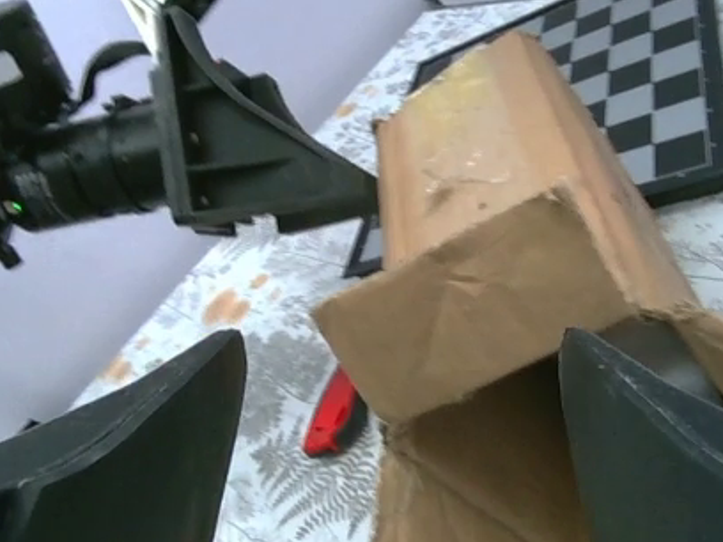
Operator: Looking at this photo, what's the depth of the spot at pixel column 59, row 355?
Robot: around 83 cm
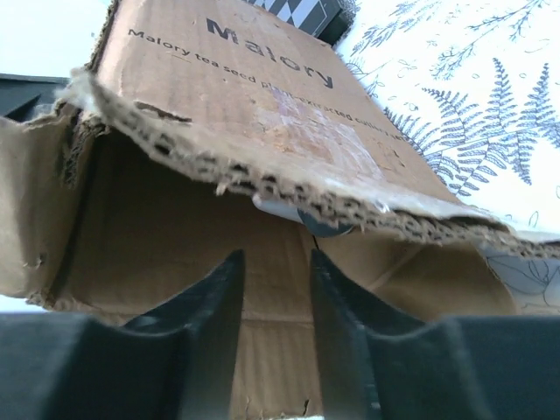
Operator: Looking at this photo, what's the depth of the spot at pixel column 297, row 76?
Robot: around 19 cm
